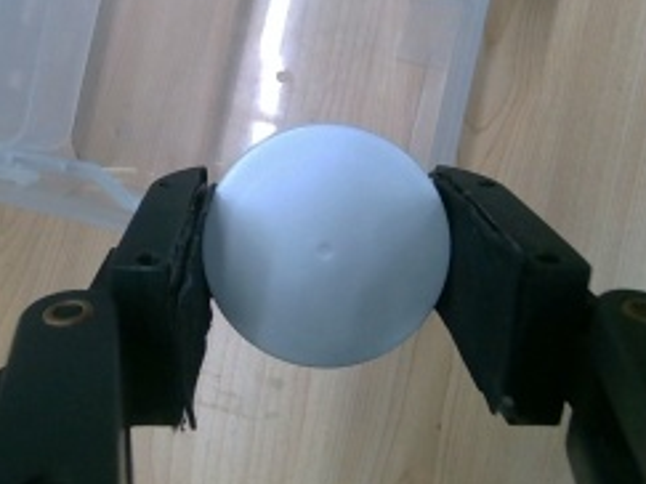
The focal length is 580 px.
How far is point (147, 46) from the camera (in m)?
0.30
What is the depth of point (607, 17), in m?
0.27
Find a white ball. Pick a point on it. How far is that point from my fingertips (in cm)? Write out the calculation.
Where the fingertips would meet: pixel (310, 219), depth ~ 11.4 cm
White ball: pixel (325, 243), depth ~ 8.6 cm
Forward = object depth - fingertip depth = 8.6 - 11.4 = -2.8 cm
Right of the fingertips ~ 0.0 cm
Down from the fingertips ~ 0.2 cm
Total distance = sqrt(forward**2 + right**2 + down**2) = sqrt((-2.8)**2 + 0.0**2 + 0.2**2) = 2.8 cm
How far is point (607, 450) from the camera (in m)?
0.06
